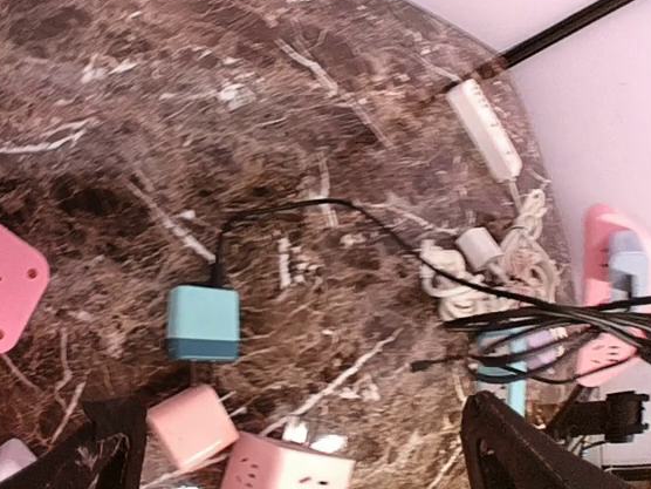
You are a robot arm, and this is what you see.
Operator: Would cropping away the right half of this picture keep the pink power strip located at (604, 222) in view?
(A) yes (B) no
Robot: B
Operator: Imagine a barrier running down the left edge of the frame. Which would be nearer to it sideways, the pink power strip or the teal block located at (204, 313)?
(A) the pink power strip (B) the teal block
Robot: B
